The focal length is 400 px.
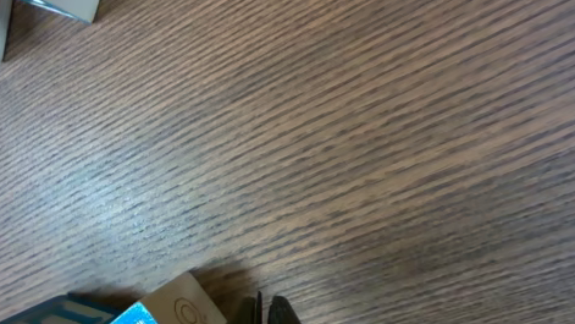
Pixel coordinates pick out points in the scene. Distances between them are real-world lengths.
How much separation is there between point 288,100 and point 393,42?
0.113 feet

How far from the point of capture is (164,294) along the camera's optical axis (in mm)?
110

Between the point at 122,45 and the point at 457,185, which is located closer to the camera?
the point at 457,185

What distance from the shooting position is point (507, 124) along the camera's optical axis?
110 millimetres

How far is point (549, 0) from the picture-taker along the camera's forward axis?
0.11 m

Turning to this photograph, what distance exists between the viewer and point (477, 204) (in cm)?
11.2

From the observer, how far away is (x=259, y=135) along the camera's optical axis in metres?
0.12

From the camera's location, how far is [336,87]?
119 millimetres

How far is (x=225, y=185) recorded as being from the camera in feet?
0.41

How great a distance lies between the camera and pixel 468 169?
0.11m

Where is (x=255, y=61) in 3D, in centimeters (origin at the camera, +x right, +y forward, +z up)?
(-1.0, 12.4, 3.1)

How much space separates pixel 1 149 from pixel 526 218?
17.9 cm

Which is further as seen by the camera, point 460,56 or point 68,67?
point 68,67

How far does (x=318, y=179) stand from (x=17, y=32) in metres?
0.12

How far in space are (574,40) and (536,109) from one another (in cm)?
1.9

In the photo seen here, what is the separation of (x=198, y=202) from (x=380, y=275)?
0.06 metres

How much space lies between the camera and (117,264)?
13.5 cm

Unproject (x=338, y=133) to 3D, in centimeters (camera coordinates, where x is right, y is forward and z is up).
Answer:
(1.5, 11.9, 0.8)

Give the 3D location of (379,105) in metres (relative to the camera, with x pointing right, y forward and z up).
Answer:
(0.026, 0.117, 0.016)

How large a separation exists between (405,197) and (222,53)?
0.235ft
